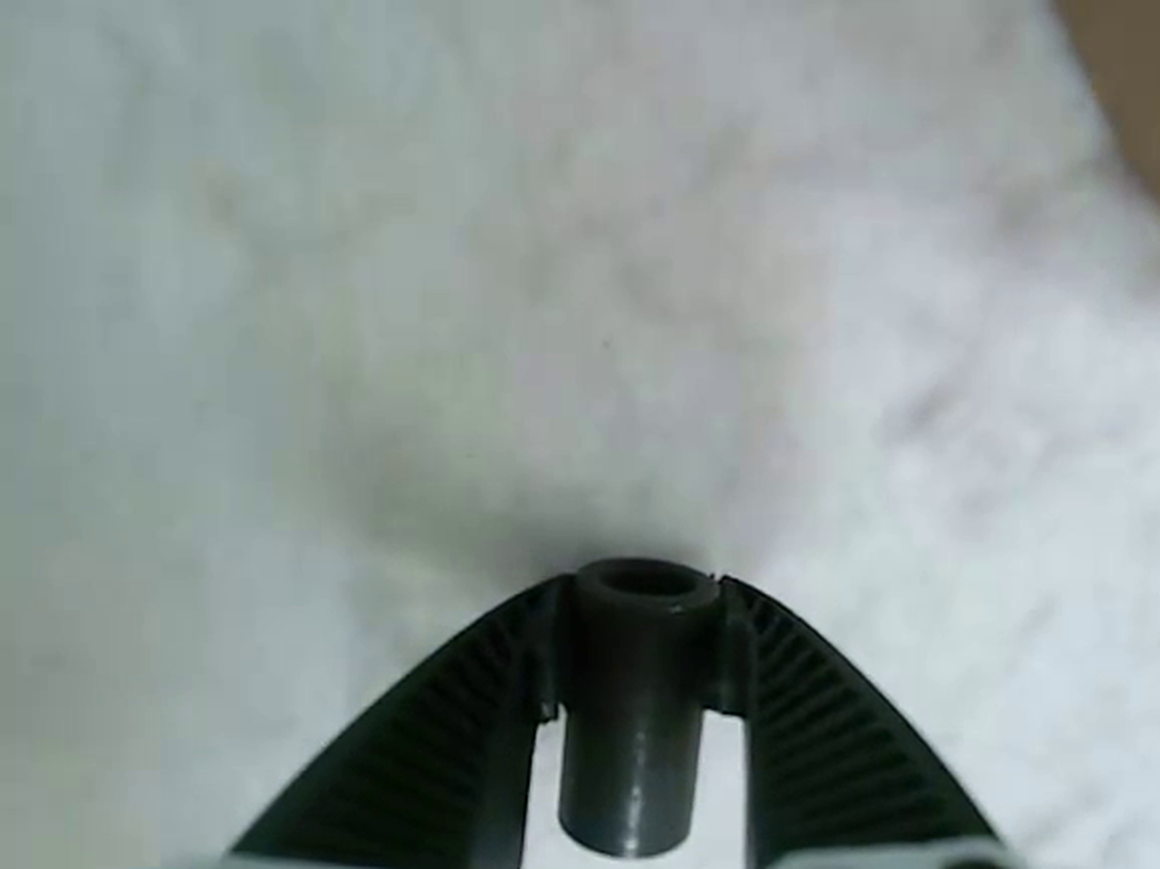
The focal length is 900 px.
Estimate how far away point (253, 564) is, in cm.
12.6
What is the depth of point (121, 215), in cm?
11.2
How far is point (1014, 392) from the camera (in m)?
0.128
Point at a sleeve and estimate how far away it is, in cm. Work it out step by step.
Position in the image: (637, 721)
Edge pixels: (653, 560), (653, 855)
Span in pixels = 855 - 560 = 295 px
True span ≈ 3.9 cm
Depth = focal length * true span / span in pixels = 900 * 3.9 / 295 = 11.9 cm
